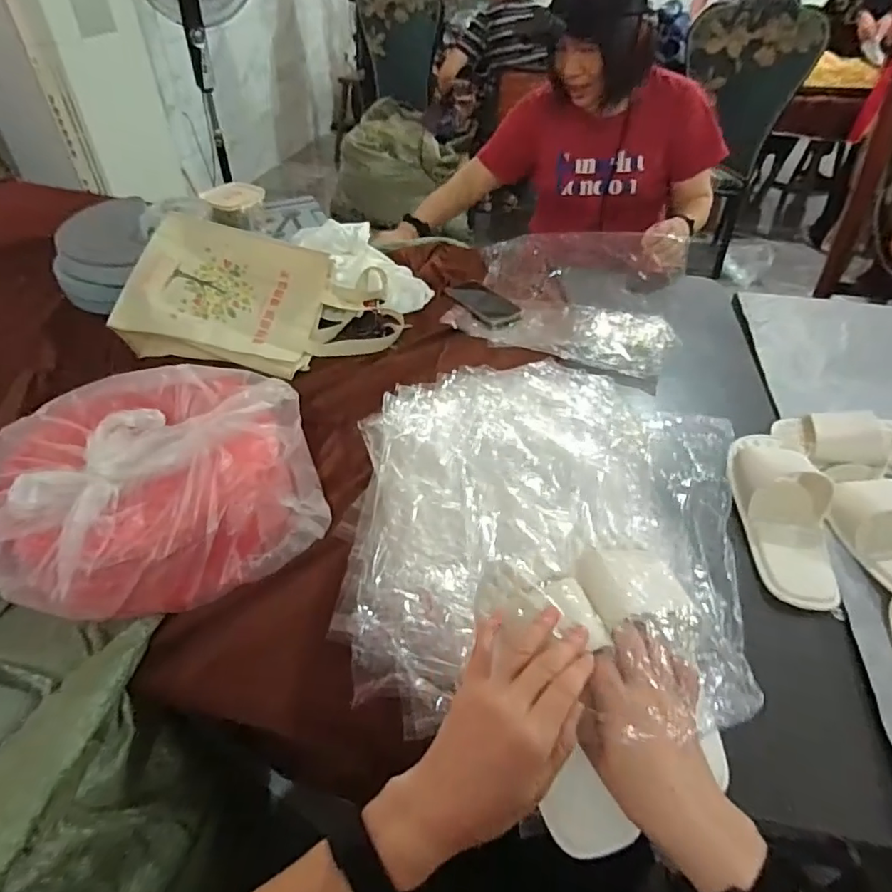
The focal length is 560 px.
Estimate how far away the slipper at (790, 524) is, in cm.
69.2
